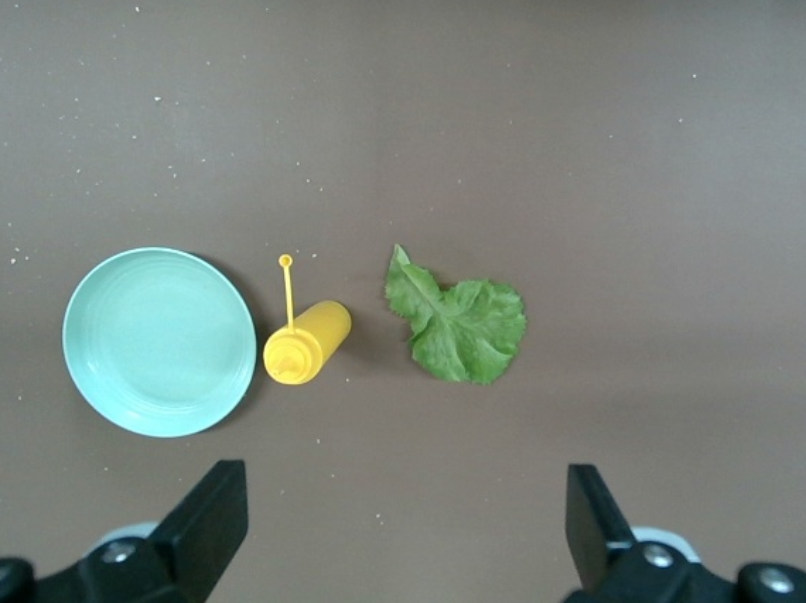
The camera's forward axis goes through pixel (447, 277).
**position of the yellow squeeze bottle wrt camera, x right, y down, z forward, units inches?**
(-4.5, 2.1, 16.8)

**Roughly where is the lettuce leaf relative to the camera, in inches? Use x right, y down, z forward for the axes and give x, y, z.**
(0.8, 1.9, 22.4)

